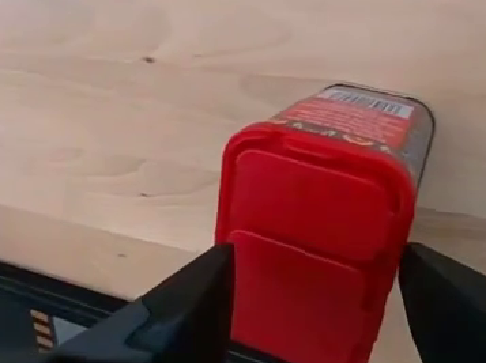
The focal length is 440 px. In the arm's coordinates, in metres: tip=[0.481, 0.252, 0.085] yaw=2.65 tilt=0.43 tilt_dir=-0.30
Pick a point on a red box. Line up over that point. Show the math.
Red box: pixel (316, 239)
Spot straight below the gripper: (326, 259)
Offset right in the image ≈ -0.002 m
Offset up in the image ≈ 0.006 m
Image right, in the arm's axes = (cos(yaw), sin(yaw)) = (cos(2.65), sin(2.65)) = (-0.882, 0.472)
Image up, in the arm's axes = (-sin(yaw), cos(yaw)) = (-0.472, -0.882)
Move = offset right × image right + offset up × image up = -0.002 × (-0.882, 0.472) + 0.006 × (-0.472, -0.882) = (-0.001, -0.006) m
Target = tip + move = (0.481, 0.252) + (-0.001, -0.006) = (0.480, 0.246) m
Length of the move = √((-0.001)² + (-0.006)²) = 0.006 m
Lined up before the move (within 0.02 m)? 0.006 < 0.02, so yes
